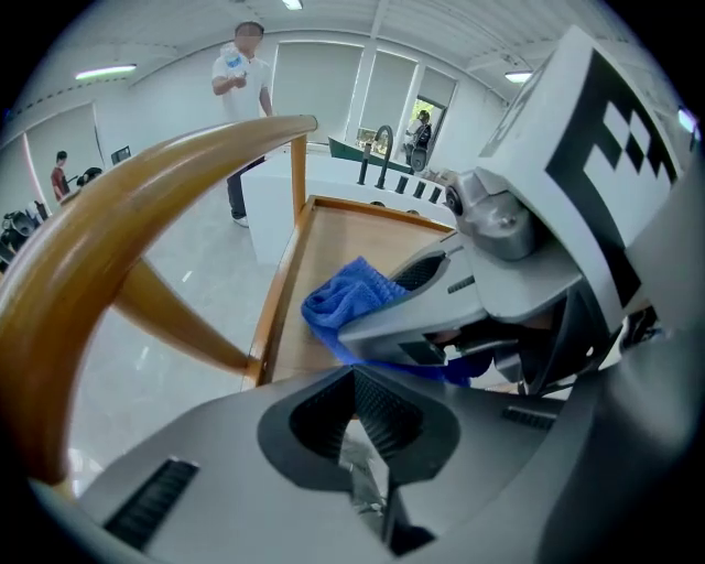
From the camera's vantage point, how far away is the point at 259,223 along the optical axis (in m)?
0.83

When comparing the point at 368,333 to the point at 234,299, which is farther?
the point at 234,299

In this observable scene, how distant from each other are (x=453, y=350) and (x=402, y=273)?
0.07 meters

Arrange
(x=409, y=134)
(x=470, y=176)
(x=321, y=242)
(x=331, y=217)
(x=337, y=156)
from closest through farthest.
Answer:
(x=470, y=176), (x=321, y=242), (x=331, y=217), (x=337, y=156), (x=409, y=134)

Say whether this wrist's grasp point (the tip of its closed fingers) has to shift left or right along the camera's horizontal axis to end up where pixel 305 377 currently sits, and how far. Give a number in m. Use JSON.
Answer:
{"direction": "left", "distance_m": 0.030}

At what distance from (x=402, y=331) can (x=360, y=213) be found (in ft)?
0.80

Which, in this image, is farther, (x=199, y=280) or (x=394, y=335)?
(x=199, y=280)

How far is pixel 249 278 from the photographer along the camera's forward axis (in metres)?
0.95

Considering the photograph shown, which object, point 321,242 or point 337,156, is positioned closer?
point 321,242

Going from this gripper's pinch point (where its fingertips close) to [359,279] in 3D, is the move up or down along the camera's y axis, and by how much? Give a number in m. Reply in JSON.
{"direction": "up", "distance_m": 0.057}

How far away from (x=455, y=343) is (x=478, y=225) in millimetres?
67

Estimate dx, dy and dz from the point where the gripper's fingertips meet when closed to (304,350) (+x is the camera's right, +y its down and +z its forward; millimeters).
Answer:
(-48, 3, 22)

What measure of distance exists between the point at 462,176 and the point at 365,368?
124 millimetres

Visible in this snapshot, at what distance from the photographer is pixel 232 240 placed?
114.0 cm

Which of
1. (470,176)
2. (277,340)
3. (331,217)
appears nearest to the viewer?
(470,176)

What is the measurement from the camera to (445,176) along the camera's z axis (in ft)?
7.92

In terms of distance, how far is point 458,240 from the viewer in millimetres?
111

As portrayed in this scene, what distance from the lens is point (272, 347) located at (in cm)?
12.7

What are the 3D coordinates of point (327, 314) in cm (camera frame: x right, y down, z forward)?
(-1.9, 2.4, 12.8)

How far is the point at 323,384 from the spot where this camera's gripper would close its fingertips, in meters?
0.05

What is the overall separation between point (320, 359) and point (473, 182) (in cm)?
16.6

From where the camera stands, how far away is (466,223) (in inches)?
3.41

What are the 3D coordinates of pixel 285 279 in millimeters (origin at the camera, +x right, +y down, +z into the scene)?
(-64, -5, 155)

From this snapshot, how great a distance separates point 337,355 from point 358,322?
0.04m

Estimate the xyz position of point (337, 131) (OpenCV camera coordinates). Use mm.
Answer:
(-288, -3023, 2620)

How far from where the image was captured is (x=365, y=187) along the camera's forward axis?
2.384 feet

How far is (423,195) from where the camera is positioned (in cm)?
84.2
